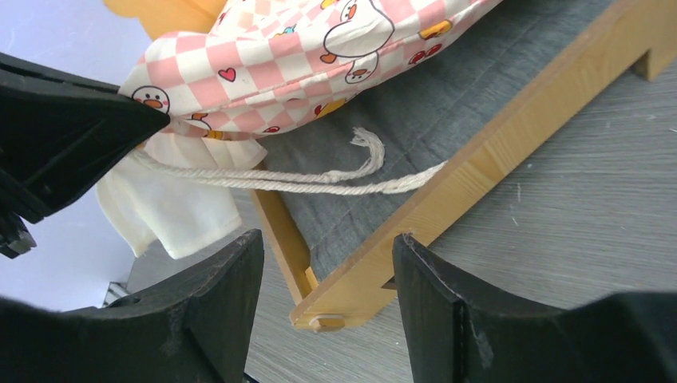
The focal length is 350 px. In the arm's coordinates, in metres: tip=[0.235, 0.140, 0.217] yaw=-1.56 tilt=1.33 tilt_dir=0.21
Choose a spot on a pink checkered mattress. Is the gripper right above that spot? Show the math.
Pink checkered mattress: at (245, 80)
Where the gripper would land: (476, 285)
Offset right in the image ≈ -0.036 m
Offset up in the image ≈ 0.087 m
Image right, in the arm's axes = (cos(yaw), sin(yaw)) = (cos(-1.56), sin(-1.56)) = (0.011, -1.000)
Image up, in the arm's axes = (-sin(yaw), cos(yaw)) = (1.000, 0.011)
Move = offset right × image right + offset up × image up = -0.036 × (0.011, -1.000) + 0.087 × (1.000, 0.011) = (0.087, 0.037) m
Target = tip + move = (0.235, 0.140) + (0.087, 0.037) = (0.322, 0.177) m
Distance to move = √(0.087² + 0.037²) = 0.095 m
Lined up (within 0.02 m)? 0.095 ≥ 0.02, so no
